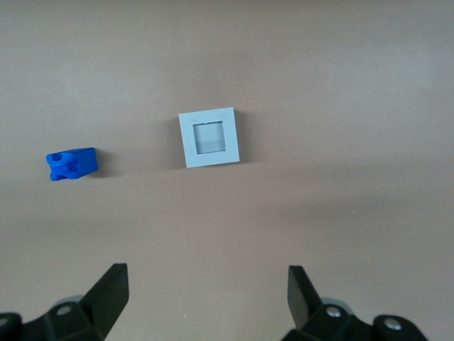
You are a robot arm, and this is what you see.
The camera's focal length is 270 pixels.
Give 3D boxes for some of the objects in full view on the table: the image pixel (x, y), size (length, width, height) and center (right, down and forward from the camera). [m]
- blue plastic block: [73, 164], [0.050, 0.047, 0.089], [-0.274, -0.015, 0.495] m

